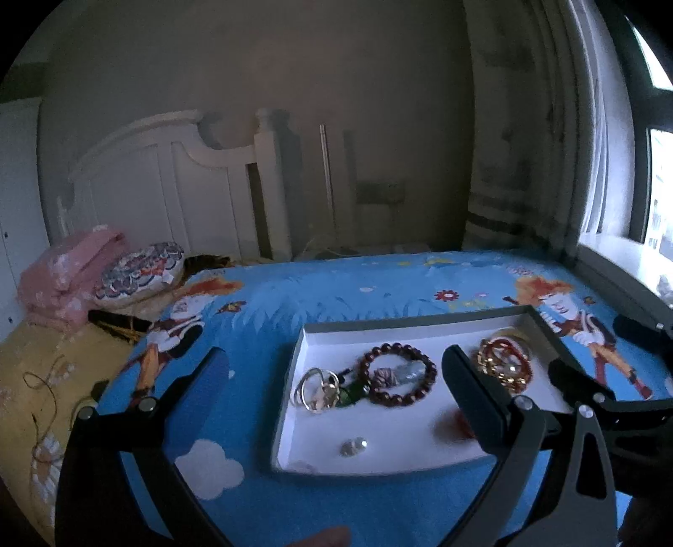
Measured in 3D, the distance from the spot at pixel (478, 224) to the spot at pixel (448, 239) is 302 millimetres.
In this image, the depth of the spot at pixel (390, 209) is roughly 938 millimetres.
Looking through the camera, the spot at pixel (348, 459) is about 170 millimetres away.
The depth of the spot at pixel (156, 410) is 59 millimetres.
